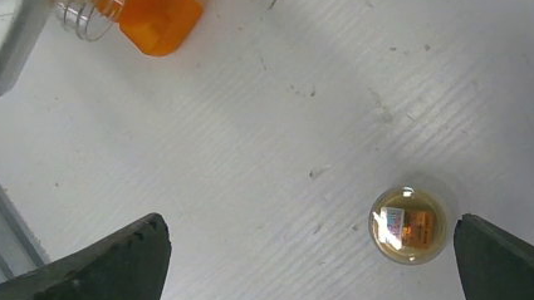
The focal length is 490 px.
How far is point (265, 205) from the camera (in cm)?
27.5
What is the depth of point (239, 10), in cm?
27.1
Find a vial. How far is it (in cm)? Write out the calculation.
Location: (408, 219)
Edge pixels: (408, 187), (408, 264)
Apparent size = 264 - 187 = 77 px
Real size ≈ 3.7 cm
Depth = focal length × real size / apparent size = 490 × 3.7 / 77 = 23.5 cm
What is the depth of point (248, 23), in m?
0.270
